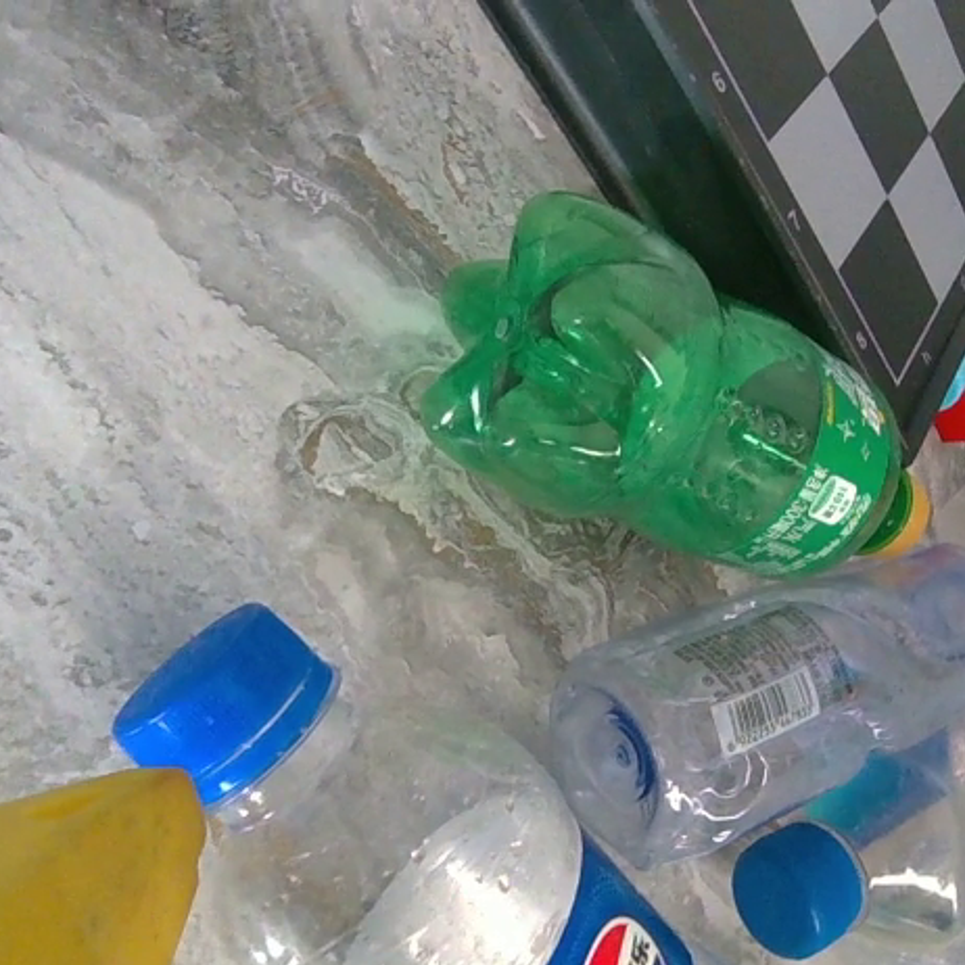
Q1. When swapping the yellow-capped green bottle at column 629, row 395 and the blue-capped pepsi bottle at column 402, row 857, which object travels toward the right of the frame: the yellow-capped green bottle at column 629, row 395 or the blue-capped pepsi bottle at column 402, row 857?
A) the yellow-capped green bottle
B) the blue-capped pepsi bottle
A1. B

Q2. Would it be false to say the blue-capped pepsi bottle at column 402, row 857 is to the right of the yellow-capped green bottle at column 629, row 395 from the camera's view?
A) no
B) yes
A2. B

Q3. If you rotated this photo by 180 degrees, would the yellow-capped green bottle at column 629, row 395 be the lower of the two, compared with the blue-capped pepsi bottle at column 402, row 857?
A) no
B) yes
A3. B

